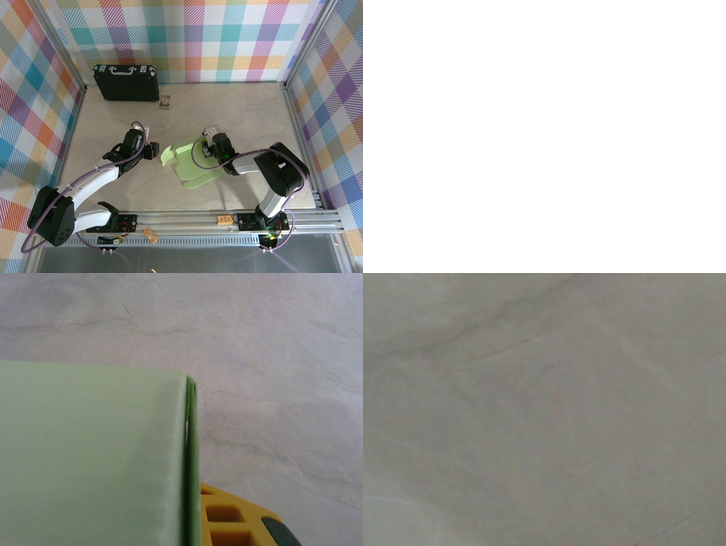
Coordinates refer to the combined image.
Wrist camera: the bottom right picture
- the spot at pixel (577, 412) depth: 21.0 cm
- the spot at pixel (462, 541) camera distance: 19.5 cm
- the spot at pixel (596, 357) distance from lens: 21.7 cm
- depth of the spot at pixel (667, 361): 21.8 cm
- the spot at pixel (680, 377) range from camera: 21.6 cm
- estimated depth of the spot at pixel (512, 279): 22.6 cm
